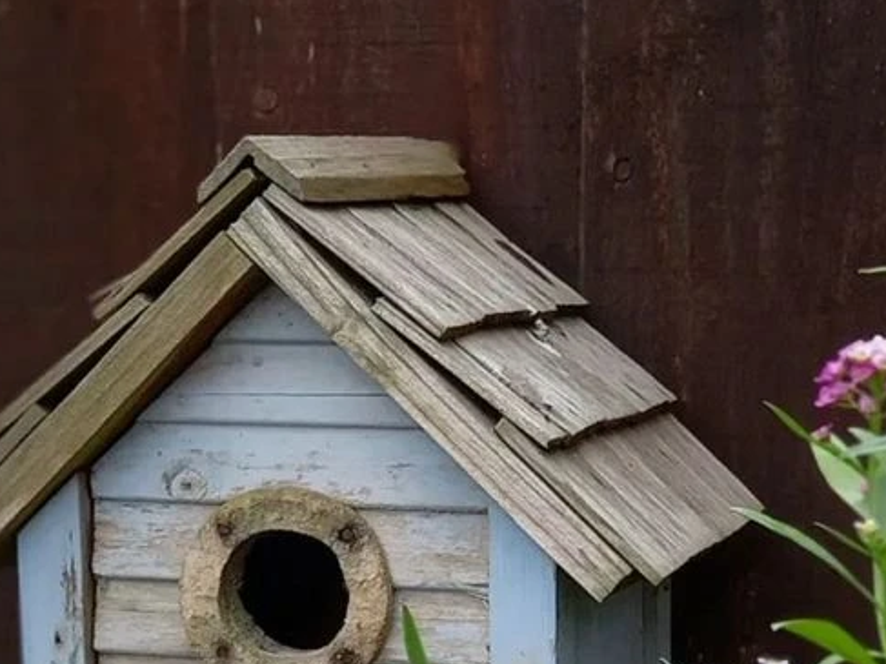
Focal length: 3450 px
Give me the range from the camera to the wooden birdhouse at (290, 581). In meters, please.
0.916 meters
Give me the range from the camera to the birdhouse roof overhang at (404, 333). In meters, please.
0.817 meters
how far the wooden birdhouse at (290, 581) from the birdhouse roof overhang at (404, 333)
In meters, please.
0.118 meters
